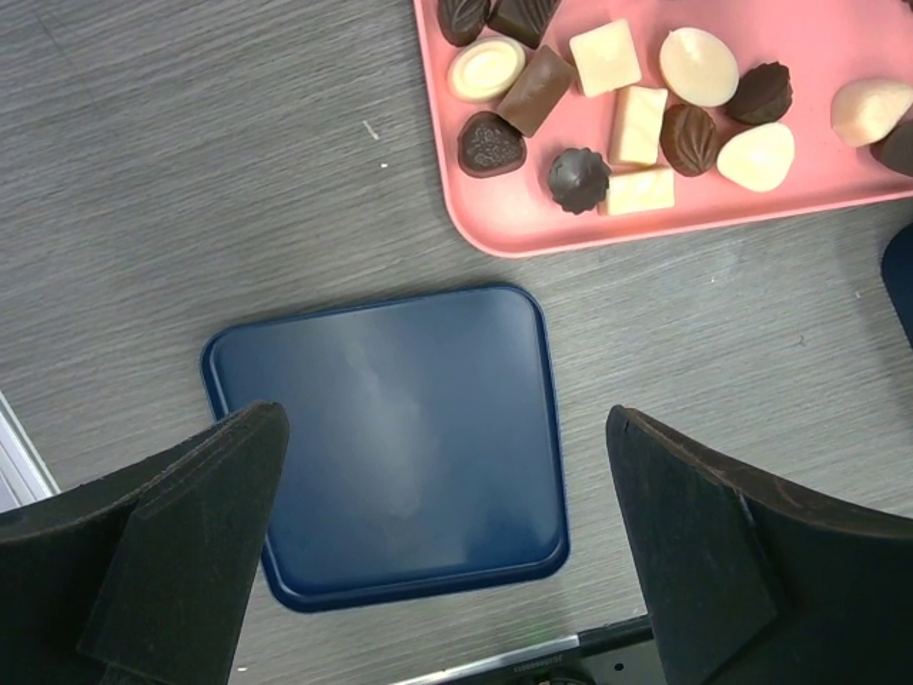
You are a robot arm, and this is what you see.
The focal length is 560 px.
* **L/R offset from the fingertips to the pink tray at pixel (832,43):** Right 18 centimeters
* **the blue lid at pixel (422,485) distance (gripper tips):** 19 centimeters
* **the pink tray range from camera:** 27 centimeters
* **fingertip plane to the chocolate at pixel (547,77):** 17 centimeters
